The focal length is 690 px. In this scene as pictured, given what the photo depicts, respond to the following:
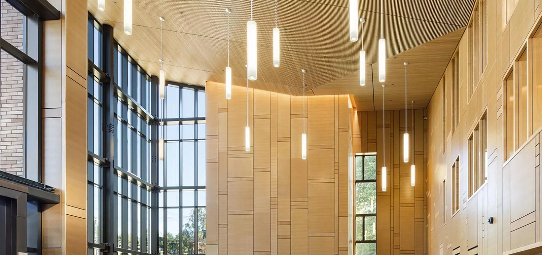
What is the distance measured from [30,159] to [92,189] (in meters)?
10.0

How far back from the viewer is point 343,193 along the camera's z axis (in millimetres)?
21879

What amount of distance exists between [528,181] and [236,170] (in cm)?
1415

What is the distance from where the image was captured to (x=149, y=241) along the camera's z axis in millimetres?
23625

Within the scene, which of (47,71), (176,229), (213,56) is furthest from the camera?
(176,229)

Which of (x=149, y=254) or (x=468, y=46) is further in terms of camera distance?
(x=149, y=254)

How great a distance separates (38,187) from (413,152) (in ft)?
59.4

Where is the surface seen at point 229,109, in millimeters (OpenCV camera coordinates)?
(-1341, -587, 22655)

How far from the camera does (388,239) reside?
26.4 meters

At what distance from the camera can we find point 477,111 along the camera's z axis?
44.9ft

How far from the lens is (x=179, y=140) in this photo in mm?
25152

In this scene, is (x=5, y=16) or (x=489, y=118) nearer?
(x=5, y=16)

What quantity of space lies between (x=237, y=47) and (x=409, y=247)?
11972 mm

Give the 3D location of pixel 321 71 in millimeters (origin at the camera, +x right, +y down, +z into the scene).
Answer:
(1433, -1592, 19470)

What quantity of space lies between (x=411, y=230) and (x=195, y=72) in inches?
411

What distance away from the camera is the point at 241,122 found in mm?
22519

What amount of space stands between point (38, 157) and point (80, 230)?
1.22 metres

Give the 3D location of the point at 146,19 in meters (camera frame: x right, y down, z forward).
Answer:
(-3.03, -2.64, 17.05)

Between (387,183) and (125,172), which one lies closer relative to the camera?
(125,172)

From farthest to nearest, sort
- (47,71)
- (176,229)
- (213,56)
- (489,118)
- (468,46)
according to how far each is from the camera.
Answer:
(176,229) > (213,56) > (468,46) > (489,118) > (47,71)

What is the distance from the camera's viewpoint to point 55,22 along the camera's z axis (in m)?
9.61

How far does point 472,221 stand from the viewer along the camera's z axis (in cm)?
1415

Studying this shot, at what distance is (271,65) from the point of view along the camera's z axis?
756 inches
